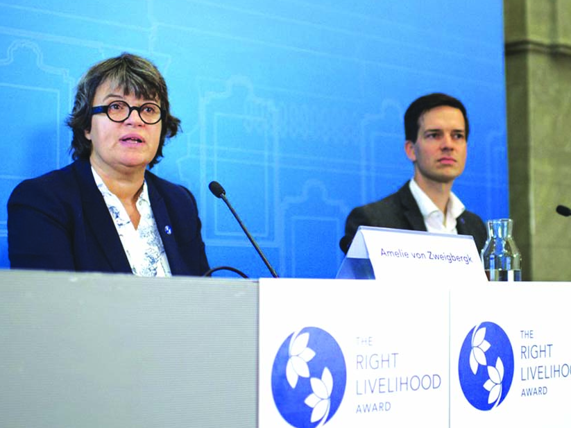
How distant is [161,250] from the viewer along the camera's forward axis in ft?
8.05

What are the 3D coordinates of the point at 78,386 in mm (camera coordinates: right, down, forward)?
(-310, 259, 1242)

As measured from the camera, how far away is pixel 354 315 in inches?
61.9

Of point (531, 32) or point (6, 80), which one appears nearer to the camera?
point (6, 80)

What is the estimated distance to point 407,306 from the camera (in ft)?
5.49

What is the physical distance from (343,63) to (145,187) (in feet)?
4.73

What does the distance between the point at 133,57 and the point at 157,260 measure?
2.13ft

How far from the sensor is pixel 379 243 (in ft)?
5.94

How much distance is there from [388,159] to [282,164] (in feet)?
2.13

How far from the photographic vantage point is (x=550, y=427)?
1903mm

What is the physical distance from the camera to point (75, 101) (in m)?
2.59

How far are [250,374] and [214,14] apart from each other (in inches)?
83.5

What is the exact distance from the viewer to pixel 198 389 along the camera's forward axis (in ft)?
4.50

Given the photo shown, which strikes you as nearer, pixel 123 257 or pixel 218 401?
pixel 218 401

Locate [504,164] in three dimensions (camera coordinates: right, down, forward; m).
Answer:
(1.16, -0.26, 4.37)

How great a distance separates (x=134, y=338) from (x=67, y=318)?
4.5 inches

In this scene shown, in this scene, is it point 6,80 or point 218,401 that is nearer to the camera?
point 218,401

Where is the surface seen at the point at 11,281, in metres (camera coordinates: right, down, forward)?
(-0.40, 0.10, 1.20)

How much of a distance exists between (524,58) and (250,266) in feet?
8.04

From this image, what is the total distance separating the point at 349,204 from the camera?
367 cm

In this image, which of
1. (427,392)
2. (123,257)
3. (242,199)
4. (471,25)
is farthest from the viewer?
(471,25)

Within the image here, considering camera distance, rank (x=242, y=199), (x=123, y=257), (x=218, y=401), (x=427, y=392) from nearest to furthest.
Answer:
(x=218, y=401) < (x=427, y=392) < (x=123, y=257) < (x=242, y=199)

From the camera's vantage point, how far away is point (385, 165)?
3.85 m
